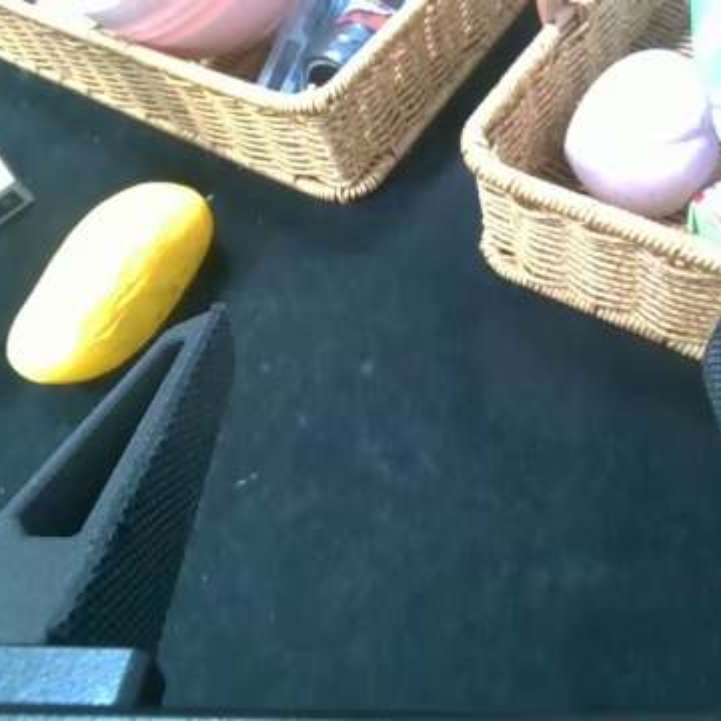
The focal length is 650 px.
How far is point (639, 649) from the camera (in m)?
0.219
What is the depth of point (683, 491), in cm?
24.2
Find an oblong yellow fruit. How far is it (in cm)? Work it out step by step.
Position in the image: (115, 281)
Endpoints: (46, 382), (177, 185)
Size in pixels = √((177 - 46)² + (382 - 185)²) = 237 px
Real size ≈ 11.4 cm
Distance = focal length · real size / size in pixels = 650 · 11.4 / 237 = 31.3 cm
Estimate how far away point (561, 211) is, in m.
0.240
